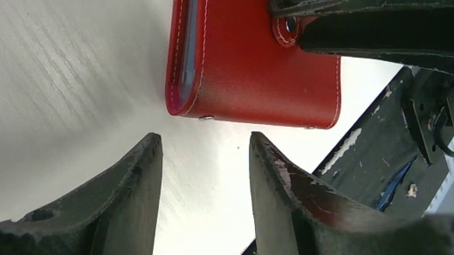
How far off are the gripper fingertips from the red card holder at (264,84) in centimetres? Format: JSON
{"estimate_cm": 4.4}
